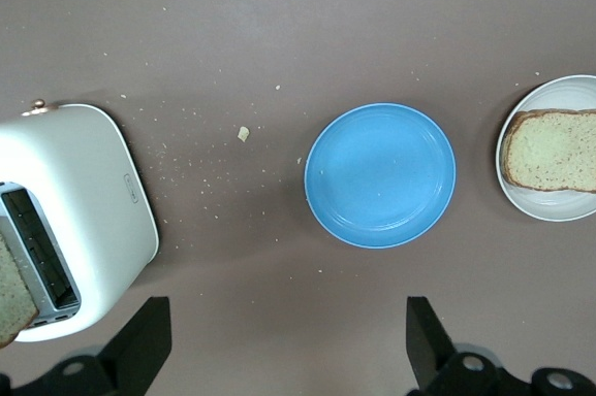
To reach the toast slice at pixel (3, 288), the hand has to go left.
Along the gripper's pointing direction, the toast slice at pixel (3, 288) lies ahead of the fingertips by 19.7 cm.
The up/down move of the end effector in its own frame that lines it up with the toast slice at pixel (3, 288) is 8.0 cm down.
